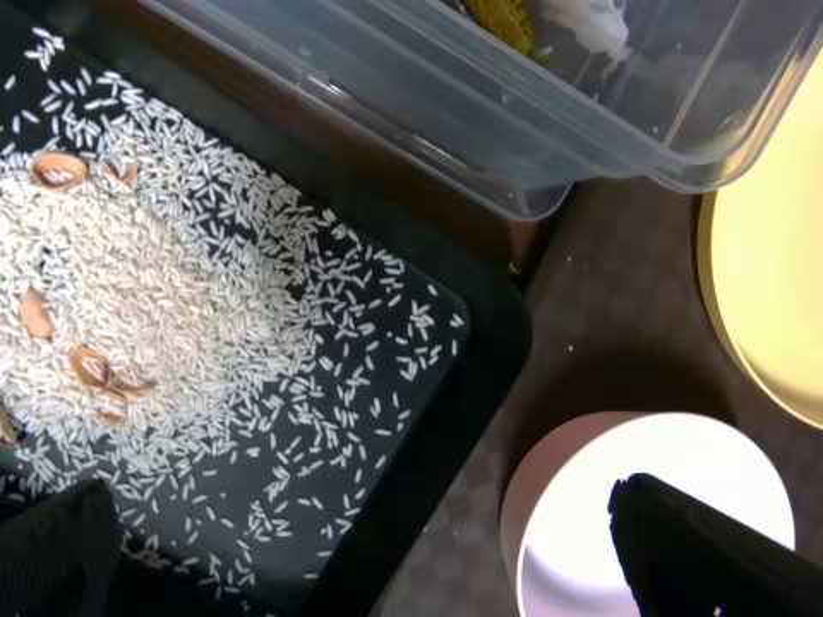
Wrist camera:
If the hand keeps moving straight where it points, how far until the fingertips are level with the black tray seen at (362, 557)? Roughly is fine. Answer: Roughly 10cm ahead of the tips.
